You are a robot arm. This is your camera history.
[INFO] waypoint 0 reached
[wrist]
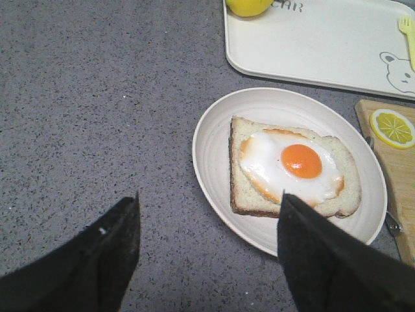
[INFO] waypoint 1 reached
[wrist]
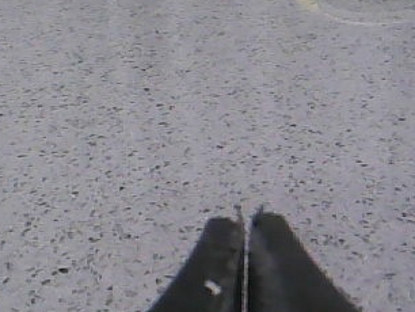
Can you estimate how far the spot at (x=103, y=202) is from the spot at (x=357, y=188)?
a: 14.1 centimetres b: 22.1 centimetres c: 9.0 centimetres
c: 9.0 centimetres
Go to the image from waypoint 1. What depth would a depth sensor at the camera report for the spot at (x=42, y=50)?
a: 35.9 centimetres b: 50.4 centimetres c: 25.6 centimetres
a: 35.9 centimetres
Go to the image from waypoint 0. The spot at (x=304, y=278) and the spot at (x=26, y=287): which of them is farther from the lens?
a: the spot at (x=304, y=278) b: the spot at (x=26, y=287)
a: the spot at (x=304, y=278)
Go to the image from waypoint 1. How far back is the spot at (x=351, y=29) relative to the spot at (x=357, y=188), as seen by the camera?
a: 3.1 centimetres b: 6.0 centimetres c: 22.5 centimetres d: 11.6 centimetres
d: 11.6 centimetres
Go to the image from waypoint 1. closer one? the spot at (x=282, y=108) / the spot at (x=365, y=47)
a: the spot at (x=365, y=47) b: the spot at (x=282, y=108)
b: the spot at (x=282, y=108)
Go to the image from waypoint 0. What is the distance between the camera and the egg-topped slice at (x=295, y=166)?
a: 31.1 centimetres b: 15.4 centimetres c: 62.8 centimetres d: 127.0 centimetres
a: 31.1 centimetres
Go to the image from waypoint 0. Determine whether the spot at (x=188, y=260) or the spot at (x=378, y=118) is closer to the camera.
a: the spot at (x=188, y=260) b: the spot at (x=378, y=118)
a: the spot at (x=188, y=260)
